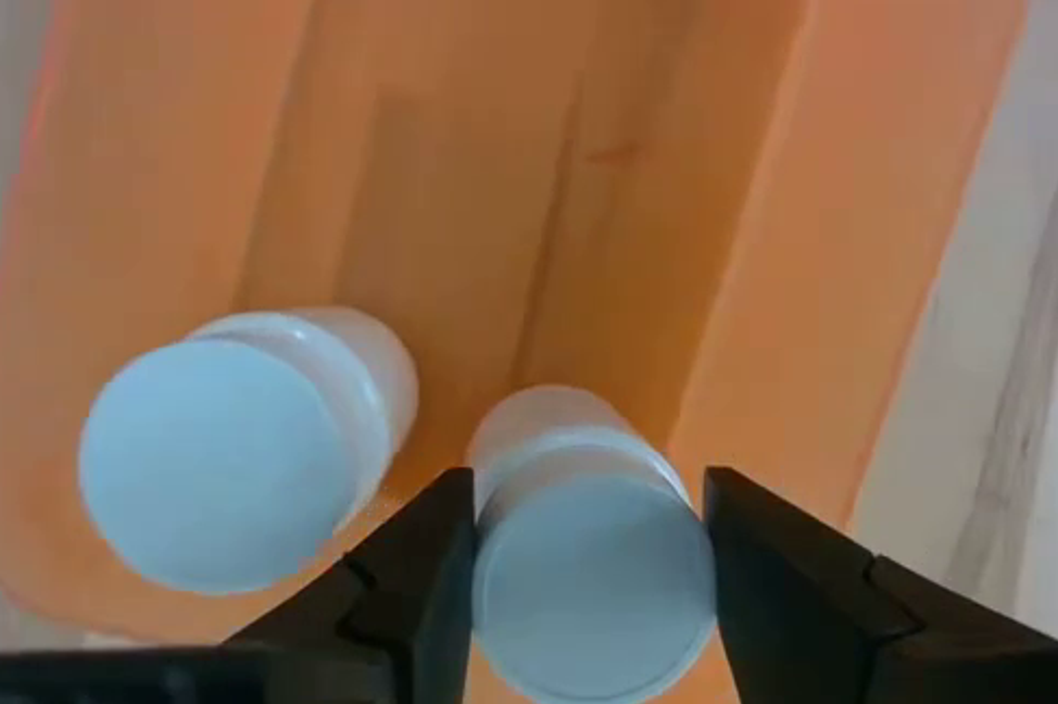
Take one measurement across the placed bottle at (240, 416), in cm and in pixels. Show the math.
Physical size ≈ 3.4 cm
Edge pixels: (200, 331), (308, 561)
Size in pixels = √((308 - 200)² + (561 - 331)²) = 254 px
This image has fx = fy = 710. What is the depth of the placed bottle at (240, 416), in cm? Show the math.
Distance = focal length × physical size / size in pixels = 710 × 3.4 / 254 = 9.5 cm
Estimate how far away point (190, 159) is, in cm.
15.7
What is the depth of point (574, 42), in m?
0.16
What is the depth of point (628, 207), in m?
0.16
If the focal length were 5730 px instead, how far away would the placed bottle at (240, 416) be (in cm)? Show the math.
Distance = focal length × physical size / size in pixels = 5730 × 3.4 / 254 = 76.7 cm
